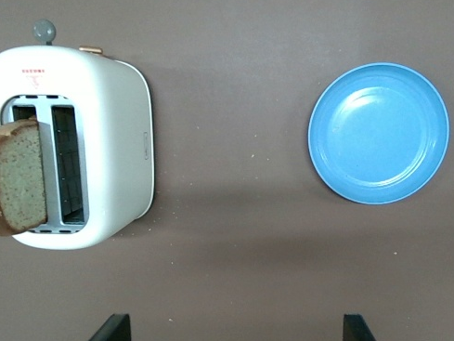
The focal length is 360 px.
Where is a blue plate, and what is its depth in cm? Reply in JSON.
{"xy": [379, 134], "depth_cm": 52.4}
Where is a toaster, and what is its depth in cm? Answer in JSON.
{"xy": [110, 144], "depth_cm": 39.4}
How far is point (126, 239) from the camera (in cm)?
56.9
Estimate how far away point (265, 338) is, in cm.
59.6
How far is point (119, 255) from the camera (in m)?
0.57
